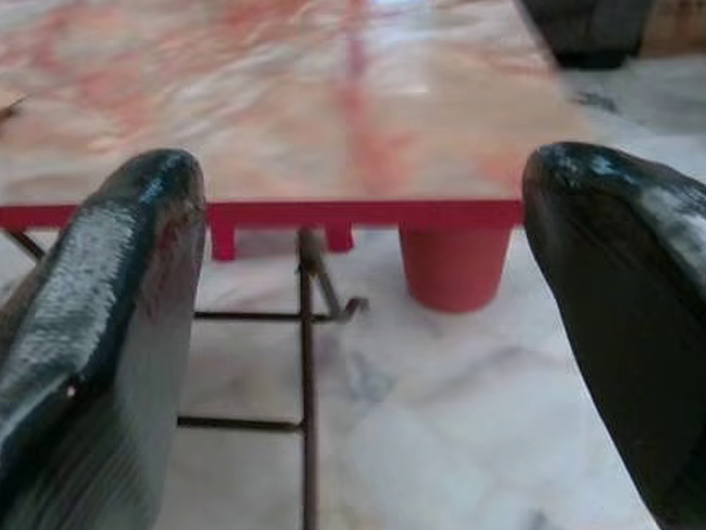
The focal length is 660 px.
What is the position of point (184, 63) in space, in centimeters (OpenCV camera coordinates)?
(-13.4, -16.0, 50.5)

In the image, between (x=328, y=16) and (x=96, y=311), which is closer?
(x=96, y=311)

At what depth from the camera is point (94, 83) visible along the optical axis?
48.6 cm

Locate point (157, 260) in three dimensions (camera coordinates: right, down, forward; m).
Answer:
(-0.020, 0.000, 0.067)

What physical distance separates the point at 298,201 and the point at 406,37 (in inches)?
10.03

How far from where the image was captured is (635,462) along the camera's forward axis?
0.079m

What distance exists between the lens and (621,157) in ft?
0.272

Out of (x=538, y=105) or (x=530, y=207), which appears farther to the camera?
(x=538, y=105)

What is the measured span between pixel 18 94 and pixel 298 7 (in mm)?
276

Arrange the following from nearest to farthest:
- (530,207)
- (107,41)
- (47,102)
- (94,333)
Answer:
(94,333) < (530,207) < (47,102) < (107,41)

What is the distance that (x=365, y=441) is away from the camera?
1049 mm

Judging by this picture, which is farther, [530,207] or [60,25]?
[60,25]

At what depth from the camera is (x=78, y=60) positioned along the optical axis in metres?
0.538

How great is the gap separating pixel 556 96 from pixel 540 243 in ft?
1.096

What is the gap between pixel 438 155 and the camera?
1.144 ft

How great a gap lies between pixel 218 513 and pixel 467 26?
74.5 centimetres

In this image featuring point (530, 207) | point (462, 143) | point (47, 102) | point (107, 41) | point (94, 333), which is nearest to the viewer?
point (94, 333)

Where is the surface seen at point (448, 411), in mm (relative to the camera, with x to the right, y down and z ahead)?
(147, 230, 1089)

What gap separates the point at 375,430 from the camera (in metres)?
1.067

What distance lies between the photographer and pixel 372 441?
3.441ft

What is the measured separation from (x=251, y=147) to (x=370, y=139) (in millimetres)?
68

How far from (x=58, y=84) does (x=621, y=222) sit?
0.508 metres

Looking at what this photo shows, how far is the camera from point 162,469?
0.248ft
